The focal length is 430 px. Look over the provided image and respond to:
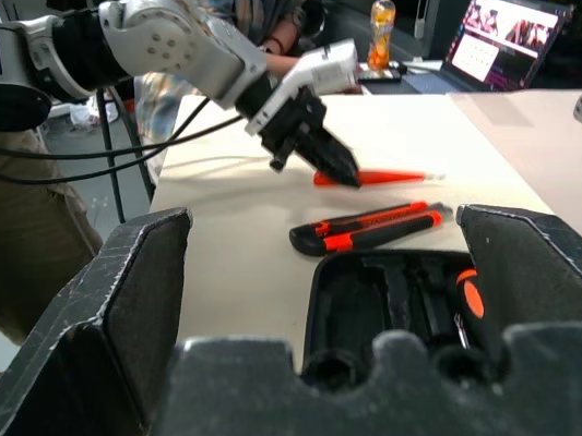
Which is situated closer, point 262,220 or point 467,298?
point 467,298

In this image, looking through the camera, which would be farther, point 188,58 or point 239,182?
point 239,182

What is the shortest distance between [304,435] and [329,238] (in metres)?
0.295

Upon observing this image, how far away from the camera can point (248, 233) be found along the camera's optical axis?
36.8 centimetres

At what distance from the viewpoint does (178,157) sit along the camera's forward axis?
0.460 metres

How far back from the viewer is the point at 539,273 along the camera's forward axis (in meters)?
0.070

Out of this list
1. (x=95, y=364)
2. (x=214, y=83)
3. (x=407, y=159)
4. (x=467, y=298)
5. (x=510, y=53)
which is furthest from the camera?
(x=510, y=53)

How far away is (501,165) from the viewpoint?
47.0 cm

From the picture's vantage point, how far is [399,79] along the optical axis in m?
1.037

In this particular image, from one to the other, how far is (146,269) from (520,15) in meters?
0.942

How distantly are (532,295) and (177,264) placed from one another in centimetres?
6.8

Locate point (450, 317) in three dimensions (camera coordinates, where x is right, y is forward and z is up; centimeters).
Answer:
(10.3, 27.5, -6.4)

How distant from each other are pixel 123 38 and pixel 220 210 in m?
0.159

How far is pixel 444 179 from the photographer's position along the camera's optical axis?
17.32 inches

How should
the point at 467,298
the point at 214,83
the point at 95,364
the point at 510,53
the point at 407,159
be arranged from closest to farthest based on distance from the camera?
the point at 95,364 → the point at 467,298 → the point at 214,83 → the point at 407,159 → the point at 510,53

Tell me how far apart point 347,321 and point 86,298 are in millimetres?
234

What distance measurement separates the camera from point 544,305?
0.228 feet

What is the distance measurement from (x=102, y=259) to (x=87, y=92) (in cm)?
33.8

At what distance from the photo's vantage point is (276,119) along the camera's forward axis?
1.144 feet

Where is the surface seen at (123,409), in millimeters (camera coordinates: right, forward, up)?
(-25, 65, -29)

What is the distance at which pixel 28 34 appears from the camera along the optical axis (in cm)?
32.6

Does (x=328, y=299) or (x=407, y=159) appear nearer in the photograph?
(x=328, y=299)

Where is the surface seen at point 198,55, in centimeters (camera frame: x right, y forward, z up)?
(-7.2, 33.2, 12.7)
